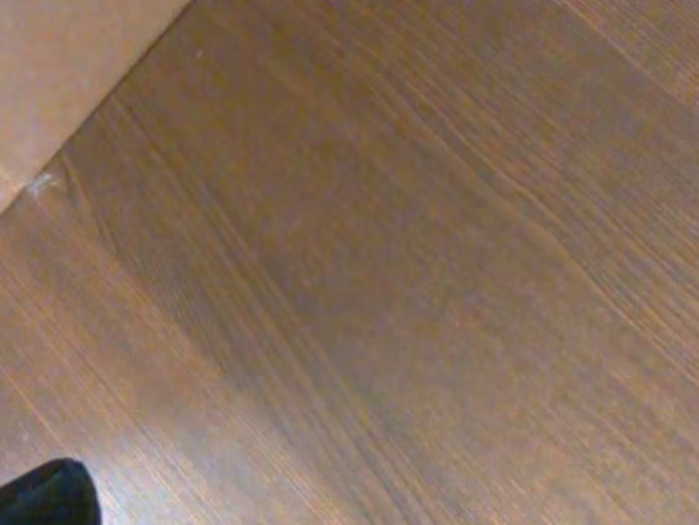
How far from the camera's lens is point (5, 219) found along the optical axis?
0.450 metres

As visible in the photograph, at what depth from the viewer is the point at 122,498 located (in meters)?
0.405

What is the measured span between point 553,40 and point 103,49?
0.257m

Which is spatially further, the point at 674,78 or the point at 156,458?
the point at 156,458

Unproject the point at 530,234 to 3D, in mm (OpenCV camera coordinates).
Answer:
(97, -15, 353)

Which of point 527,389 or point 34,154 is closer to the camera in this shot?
point 527,389

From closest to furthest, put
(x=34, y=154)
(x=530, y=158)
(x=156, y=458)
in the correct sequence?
(x=530, y=158) < (x=156, y=458) < (x=34, y=154)

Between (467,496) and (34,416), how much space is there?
259 millimetres

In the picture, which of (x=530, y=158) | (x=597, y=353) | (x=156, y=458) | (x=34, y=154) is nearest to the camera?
(x=597, y=353)

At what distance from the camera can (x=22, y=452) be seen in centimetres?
42.8

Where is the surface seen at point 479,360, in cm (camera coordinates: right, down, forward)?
(6.9, 5.1, 35.4)

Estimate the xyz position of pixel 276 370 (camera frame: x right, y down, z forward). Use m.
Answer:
(-0.039, 0.060, 0.387)

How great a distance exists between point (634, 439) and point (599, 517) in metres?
0.042

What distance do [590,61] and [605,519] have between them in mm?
238

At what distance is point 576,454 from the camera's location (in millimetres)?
334

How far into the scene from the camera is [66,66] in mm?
402

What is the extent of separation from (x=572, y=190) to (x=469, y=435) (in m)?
0.140

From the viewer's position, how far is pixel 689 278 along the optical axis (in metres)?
0.326

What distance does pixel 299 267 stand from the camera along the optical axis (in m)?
0.390

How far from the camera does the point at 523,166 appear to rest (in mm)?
358

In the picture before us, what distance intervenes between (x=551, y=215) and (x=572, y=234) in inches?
0.59

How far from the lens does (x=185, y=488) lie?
395 millimetres
